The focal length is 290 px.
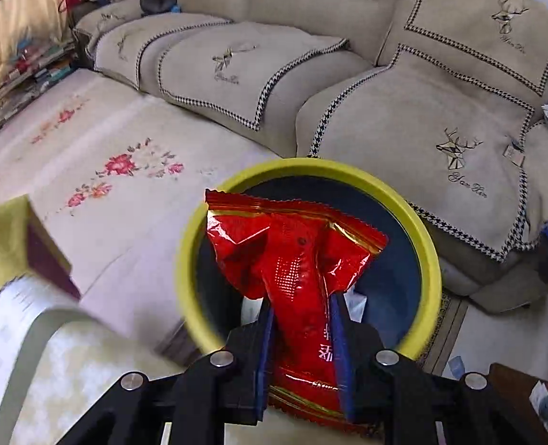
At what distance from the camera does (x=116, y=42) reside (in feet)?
3.87

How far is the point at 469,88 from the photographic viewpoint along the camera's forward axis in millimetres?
826

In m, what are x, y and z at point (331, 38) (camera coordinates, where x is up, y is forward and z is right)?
(0.762, 1.024, 0.218)

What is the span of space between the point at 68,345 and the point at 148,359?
0.06m

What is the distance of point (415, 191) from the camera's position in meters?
0.67

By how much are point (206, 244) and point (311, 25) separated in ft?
4.08

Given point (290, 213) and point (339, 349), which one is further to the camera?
point (290, 213)

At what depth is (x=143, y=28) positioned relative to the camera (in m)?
1.16

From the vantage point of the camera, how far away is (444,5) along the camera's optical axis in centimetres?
74.4

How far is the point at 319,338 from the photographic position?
101 millimetres

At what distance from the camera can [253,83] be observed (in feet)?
2.76

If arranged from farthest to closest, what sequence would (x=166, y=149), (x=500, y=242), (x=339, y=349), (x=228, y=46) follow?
(x=166, y=149) → (x=228, y=46) → (x=500, y=242) → (x=339, y=349)

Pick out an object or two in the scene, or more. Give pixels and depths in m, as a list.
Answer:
- shiny red plastic wrapper (296, 257): 0.108 m

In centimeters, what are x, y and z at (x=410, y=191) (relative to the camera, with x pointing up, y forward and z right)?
(8.2, 67.9, 34.2)

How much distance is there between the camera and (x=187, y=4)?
139.9cm

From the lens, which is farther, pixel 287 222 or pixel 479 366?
pixel 479 366

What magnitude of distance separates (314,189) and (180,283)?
176mm

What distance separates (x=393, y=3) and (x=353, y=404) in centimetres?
131.5
